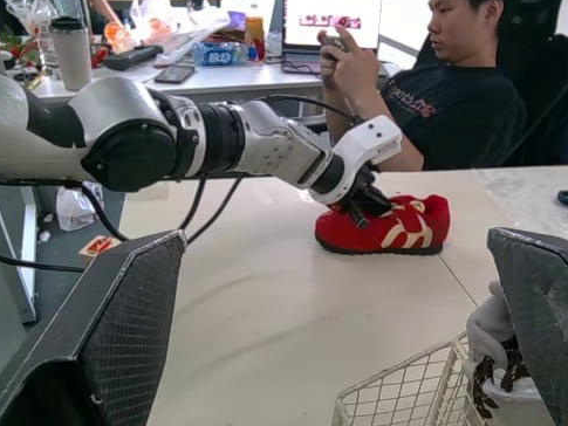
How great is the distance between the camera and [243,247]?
0.56 m

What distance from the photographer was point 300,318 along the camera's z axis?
0.46 metres

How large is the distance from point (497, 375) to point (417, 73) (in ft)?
3.17

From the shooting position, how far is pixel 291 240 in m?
0.57

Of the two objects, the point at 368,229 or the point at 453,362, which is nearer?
the point at 453,362

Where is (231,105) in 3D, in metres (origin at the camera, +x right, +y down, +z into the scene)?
(-0.047, -0.096, 0.417)

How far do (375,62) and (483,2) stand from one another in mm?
266

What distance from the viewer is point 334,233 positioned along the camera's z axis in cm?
53.8

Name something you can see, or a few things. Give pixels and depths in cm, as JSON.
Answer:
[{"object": "seated person", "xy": [460, 76], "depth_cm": 96.3}]

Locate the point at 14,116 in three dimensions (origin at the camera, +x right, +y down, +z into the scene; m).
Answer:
(-0.170, -0.061, 0.296)

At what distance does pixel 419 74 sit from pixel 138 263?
3.519 feet

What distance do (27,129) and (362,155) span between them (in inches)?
12.27

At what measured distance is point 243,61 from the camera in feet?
4.71

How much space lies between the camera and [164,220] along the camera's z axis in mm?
601

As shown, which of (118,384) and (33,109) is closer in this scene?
(118,384)

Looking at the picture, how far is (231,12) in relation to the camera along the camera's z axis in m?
1.51

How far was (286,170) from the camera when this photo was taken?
46.2 centimetres
